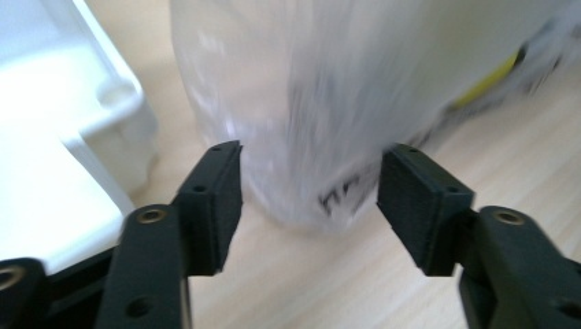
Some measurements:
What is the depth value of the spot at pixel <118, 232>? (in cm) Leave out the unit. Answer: 14.7
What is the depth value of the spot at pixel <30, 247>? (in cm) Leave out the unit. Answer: 16.6
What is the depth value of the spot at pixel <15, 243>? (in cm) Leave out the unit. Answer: 16.6
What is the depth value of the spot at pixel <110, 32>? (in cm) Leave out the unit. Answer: 24.2
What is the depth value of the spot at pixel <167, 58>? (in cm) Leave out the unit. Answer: 23.4
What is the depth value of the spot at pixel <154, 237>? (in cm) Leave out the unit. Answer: 6.5
